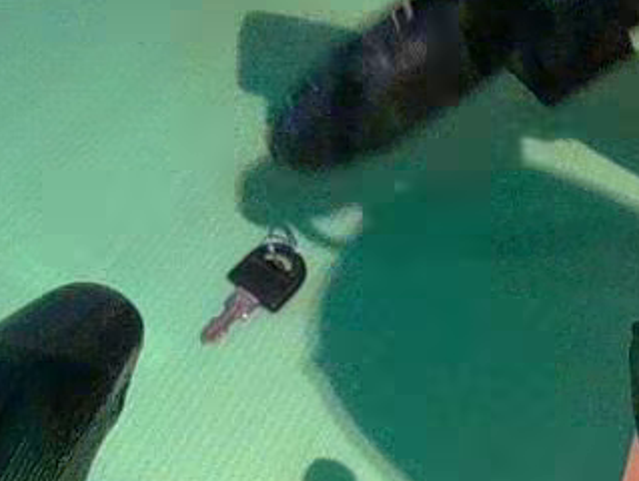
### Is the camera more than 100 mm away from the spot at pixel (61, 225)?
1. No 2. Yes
2. Yes

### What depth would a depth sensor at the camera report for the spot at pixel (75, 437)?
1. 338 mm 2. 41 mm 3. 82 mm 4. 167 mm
3. 82 mm

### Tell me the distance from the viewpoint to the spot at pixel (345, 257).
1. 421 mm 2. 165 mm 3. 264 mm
3. 264 mm

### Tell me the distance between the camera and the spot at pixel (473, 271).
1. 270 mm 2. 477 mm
1. 270 mm

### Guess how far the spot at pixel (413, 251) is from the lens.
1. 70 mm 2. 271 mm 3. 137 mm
2. 271 mm

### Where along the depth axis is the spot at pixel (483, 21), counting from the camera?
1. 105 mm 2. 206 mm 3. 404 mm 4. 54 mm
2. 206 mm

